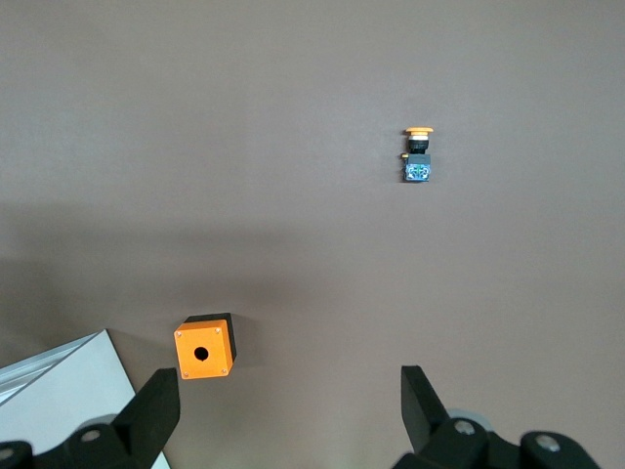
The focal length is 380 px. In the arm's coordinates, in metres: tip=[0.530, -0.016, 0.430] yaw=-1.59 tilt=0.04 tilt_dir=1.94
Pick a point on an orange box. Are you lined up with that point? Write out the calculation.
Orange box: at (205, 337)
Where the gripper would land: (316, 237)
Offset right in the picture: about -0.164 m
Offset up in the picture: about -0.141 m
Picture right, in the arm's axes = (cos(yaw), sin(yaw)) = (cos(-1.59), sin(-1.59)) = (-0.019, -1.000)
Picture up, in the arm's axes = (-sin(yaw), cos(yaw)) = (1.000, -0.019)
Move = offset right * picture right + offset up * picture up = -0.164 * (-0.019, -1.000) + (-0.141) * (1.000, -0.019) = (-0.138, 0.167) m
New position = tip + move = (0.530, -0.016) + (-0.138, 0.167) = (0.392, 0.151) m
Length of the move = sqrt((-0.138)^2 + 0.167^2) = 0.217 m
Lined up (within 0.02 m)? 0.217 >= 0.02, so no
